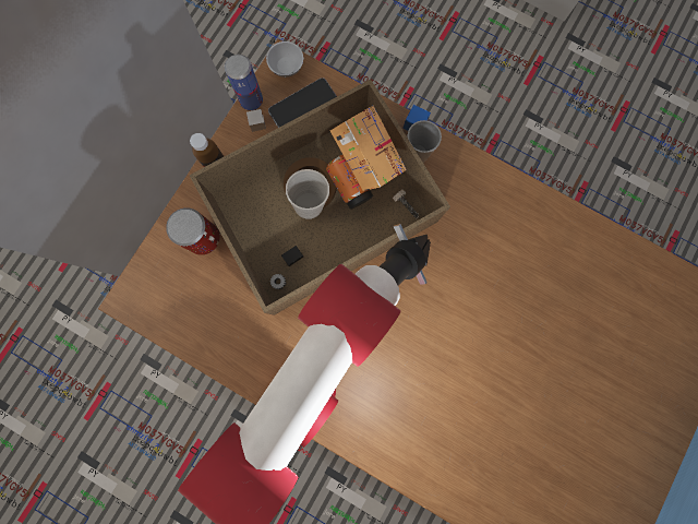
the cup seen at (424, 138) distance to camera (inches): 37.9
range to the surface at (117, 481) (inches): 57.9
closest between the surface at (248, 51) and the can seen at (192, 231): can seen at (192, 231)
